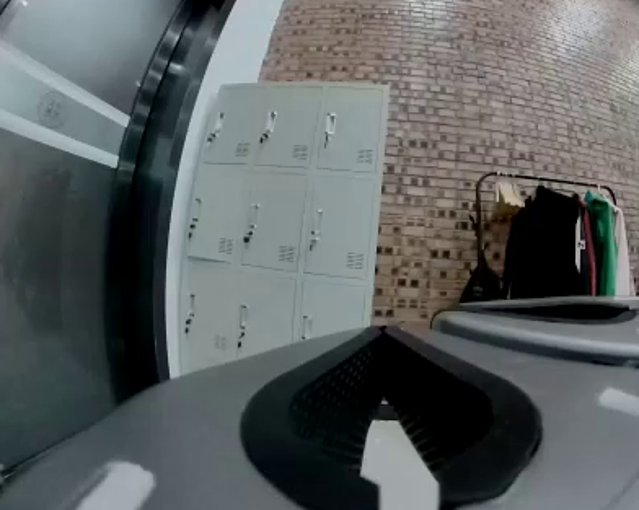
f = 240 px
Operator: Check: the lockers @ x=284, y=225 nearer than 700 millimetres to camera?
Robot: no
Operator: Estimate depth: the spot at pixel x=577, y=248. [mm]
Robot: 776 millimetres
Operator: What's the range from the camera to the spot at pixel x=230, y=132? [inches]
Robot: 43.8 inches
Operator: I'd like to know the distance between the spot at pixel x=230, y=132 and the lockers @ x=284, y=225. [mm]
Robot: 547 millimetres
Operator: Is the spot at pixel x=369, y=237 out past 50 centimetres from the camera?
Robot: yes
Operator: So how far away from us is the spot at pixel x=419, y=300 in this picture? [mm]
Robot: 1356 millimetres
